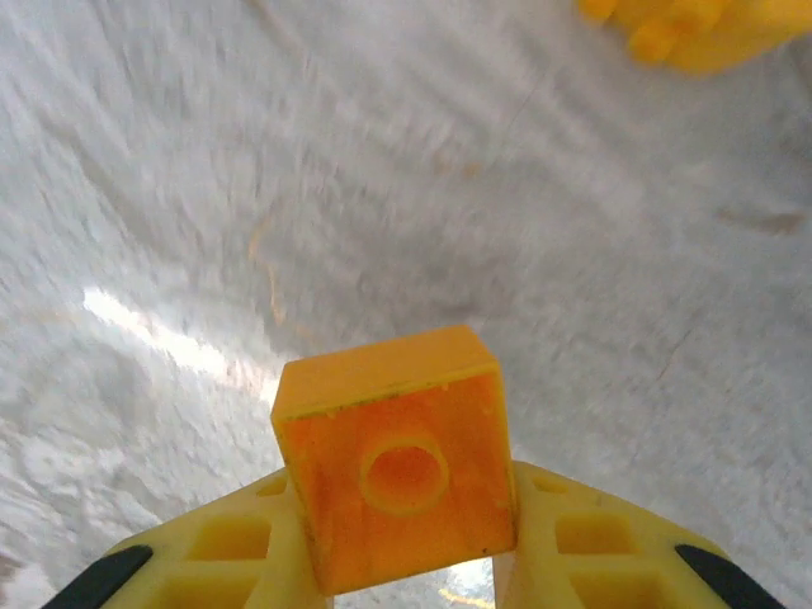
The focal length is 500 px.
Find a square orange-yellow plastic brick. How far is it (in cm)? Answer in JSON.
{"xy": [390, 428], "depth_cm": 7.1}
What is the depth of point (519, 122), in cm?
12.1
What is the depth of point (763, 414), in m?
0.136
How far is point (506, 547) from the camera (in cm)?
6.3
